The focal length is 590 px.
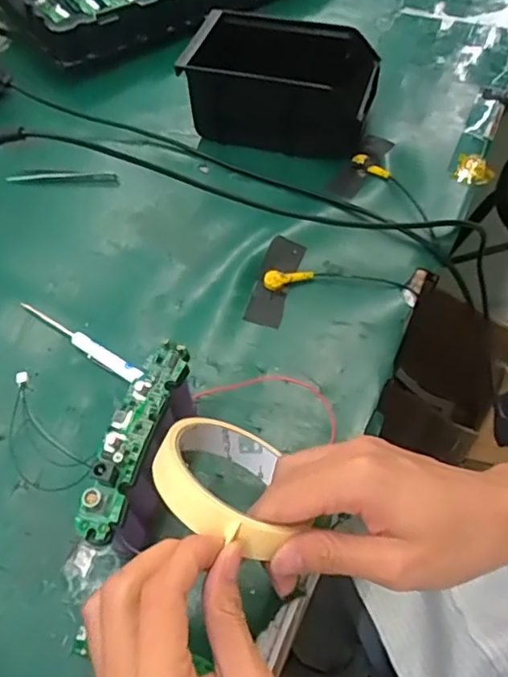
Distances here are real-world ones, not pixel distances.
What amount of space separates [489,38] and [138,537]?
650 mm

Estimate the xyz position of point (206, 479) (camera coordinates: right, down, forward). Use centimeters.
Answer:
(-3.2, 9.5, 39.9)

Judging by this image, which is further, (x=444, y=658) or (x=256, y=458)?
(x=444, y=658)

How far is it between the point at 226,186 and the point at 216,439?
10.69 inches

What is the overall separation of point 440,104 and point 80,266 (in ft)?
1.288

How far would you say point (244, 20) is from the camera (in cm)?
55.5

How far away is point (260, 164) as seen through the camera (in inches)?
21.66

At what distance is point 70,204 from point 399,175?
11.82 inches

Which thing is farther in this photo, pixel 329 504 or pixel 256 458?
pixel 256 458

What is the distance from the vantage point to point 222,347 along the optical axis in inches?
17.71

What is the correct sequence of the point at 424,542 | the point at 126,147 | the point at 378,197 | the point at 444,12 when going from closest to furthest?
the point at 424,542 < the point at 378,197 < the point at 126,147 < the point at 444,12

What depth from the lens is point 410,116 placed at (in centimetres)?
58.8

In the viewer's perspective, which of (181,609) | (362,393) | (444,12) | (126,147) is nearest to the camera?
(181,609)

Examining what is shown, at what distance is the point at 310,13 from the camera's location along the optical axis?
707 millimetres

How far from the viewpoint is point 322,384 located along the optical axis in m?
0.431

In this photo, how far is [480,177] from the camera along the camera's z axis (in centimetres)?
52.4

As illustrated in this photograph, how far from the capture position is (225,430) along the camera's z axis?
35.1 centimetres

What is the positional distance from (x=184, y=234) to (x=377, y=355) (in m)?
0.198

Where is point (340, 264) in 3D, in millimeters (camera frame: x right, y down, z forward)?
(71, -61, 485)

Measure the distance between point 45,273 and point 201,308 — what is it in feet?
0.481

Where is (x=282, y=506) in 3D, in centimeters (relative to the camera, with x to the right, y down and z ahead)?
(1.4, 8.0, 28.1)

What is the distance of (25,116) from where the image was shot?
2.010ft

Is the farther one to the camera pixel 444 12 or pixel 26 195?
pixel 444 12
